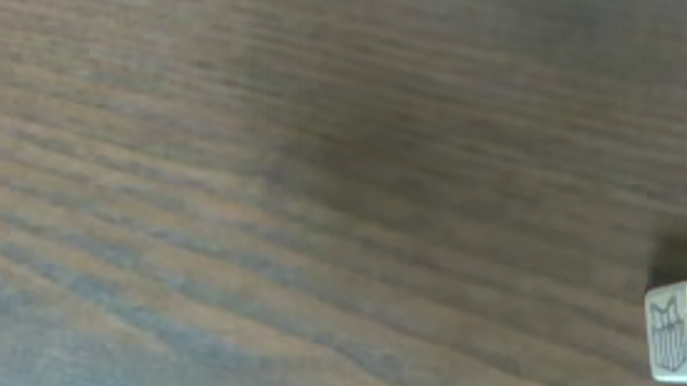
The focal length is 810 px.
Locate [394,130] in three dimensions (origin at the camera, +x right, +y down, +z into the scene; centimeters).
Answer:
(1.7, -2.3, 30.9)

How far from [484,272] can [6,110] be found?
18.7cm

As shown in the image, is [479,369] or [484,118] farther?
[484,118]

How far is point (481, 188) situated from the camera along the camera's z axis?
30.7 centimetres

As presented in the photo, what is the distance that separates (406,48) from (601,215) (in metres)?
0.091

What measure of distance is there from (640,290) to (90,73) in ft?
0.696

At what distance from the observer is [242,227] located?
295 mm

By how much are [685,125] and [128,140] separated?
20.2cm

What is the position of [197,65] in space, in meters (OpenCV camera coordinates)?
(-0.056, -0.049, 0.307)

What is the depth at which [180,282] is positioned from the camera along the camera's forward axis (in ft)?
0.944

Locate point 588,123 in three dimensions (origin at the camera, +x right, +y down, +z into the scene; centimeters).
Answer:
(8.6, -2.6, 31.6)

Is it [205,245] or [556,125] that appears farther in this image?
[556,125]

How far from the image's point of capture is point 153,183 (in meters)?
0.295

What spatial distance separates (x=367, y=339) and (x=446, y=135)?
8.0 cm

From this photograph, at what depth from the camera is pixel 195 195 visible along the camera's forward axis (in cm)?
29.5

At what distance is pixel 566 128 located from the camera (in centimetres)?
31.5

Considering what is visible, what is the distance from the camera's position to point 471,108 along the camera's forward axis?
313 mm

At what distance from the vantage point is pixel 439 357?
29.1cm

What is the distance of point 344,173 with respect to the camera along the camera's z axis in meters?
0.303

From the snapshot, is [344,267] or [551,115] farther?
[551,115]

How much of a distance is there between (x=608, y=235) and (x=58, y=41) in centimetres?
21.5
